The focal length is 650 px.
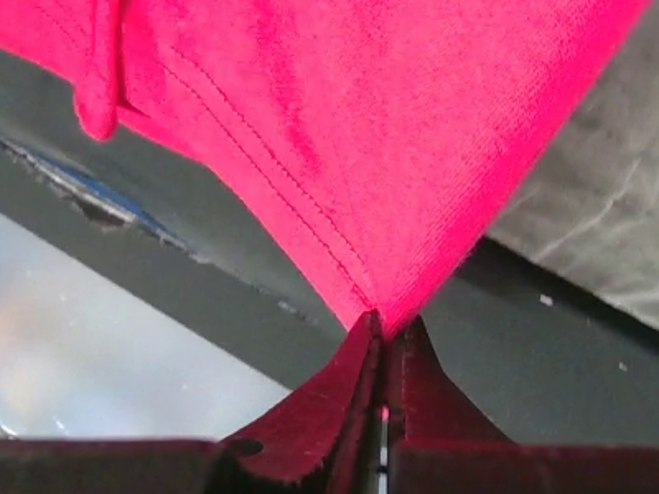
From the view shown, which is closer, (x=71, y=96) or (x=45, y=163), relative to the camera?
(x=71, y=96)

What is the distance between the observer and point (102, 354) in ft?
1.183

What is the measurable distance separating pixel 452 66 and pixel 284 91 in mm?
45

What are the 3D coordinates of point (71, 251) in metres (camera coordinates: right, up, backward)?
(-0.110, -0.002, -0.295)

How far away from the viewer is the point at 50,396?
1.546ft

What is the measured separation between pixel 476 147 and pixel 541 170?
0.83 inches

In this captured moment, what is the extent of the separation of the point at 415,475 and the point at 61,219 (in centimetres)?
27.1

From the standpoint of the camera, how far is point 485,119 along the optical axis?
0.127 metres

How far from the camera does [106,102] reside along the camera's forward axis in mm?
180

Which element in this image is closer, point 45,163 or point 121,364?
point 45,163

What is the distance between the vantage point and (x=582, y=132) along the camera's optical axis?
130 millimetres

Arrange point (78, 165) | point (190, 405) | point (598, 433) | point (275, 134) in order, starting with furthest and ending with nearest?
point (190, 405), point (78, 165), point (598, 433), point (275, 134)

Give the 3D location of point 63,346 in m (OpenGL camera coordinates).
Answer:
(-0.149, -0.056, -0.387)

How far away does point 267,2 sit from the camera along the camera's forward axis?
14.4 centimetres

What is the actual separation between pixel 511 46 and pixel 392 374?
0.211 feet

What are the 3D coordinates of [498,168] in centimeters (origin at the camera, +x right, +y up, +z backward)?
(3.4, 1.6, -12.9)

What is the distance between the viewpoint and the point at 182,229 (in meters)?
0.236

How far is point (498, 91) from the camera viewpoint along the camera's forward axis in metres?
0.124

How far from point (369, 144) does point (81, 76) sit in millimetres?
91

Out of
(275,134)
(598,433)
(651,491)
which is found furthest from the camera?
(598,433)

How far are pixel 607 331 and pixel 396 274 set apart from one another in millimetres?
61

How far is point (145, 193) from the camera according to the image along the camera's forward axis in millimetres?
235

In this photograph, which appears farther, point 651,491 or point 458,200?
point 458,200
